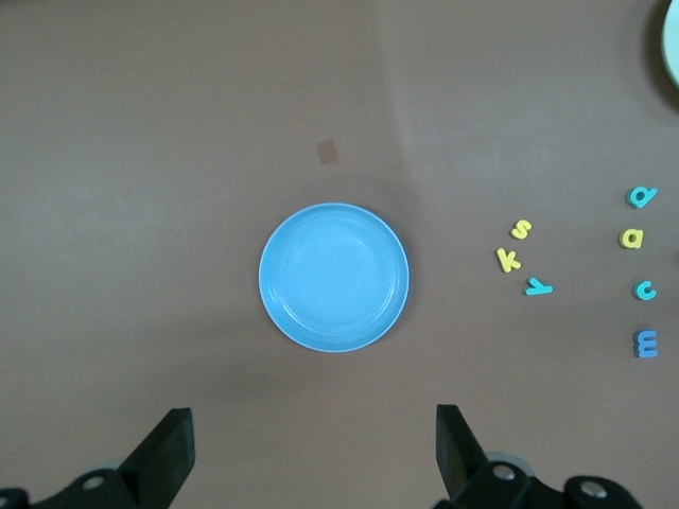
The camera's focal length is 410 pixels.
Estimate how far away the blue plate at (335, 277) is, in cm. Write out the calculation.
True size: about 19.9 cm
Edges: (258, 277), (408, 277)
Size in pixels = 408 - 258 = 150 px
Distance from the camera = focal length * true size / size in pixels = 410 * 19.9 / 150 = 54.4 cm
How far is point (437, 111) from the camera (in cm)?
53.9
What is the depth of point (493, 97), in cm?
53.4
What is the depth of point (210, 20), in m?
0.544
